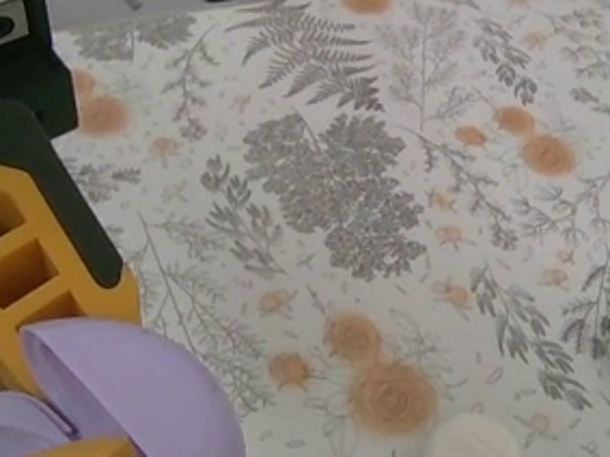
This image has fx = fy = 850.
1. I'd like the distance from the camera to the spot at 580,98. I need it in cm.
61.6
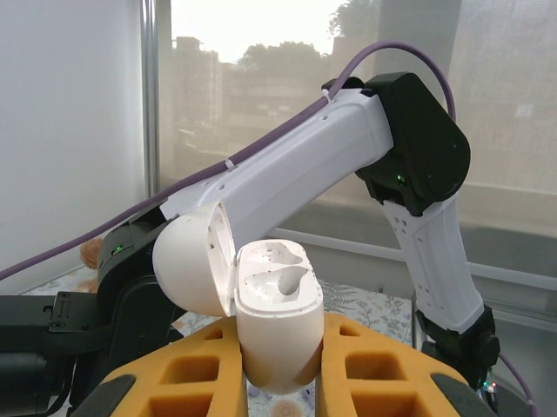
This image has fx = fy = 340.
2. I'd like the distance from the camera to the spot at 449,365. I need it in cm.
44.2
